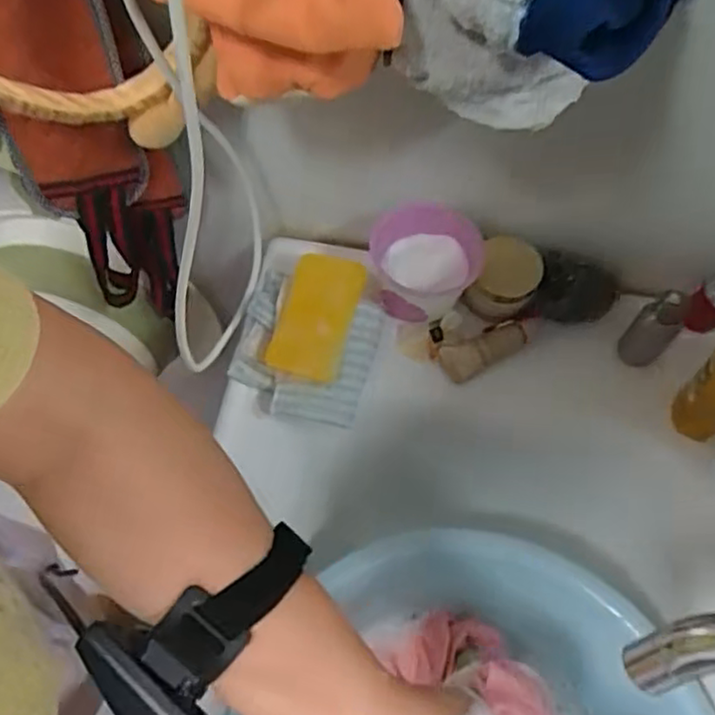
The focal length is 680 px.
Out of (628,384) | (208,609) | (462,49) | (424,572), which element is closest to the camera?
(208,609)

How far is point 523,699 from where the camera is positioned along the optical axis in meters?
0.38

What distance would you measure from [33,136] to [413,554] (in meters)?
0.41

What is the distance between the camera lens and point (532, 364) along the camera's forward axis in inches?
22.75

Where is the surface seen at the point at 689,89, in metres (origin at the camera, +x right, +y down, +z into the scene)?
(0.241, -0.196, 0.518)

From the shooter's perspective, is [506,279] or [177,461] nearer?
[177,461]

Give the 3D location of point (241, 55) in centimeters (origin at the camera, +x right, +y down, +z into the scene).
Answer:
(-6.6, -17.1, 38.6)

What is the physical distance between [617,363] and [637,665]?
0.31m

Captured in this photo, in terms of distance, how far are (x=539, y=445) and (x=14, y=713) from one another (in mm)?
438

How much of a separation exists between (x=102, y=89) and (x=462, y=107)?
234mm

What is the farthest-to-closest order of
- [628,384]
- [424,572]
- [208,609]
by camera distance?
[628,384]
[424,572]
[208,609]

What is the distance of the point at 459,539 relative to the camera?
52.4 cm

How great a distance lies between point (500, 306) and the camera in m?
0.58

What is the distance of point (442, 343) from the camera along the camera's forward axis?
574 millimetres

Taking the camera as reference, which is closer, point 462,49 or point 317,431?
point 462,49

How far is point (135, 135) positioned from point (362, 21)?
21.5cm

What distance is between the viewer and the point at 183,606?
294 mm

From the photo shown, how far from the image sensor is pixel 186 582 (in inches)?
11.50

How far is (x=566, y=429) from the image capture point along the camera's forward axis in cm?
59.7

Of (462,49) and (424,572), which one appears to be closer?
(462,49)

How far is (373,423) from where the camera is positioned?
578mm

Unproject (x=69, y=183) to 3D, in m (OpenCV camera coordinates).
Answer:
(-0.220, -0.133, 0.512)

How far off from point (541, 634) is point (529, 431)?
6.50 inches
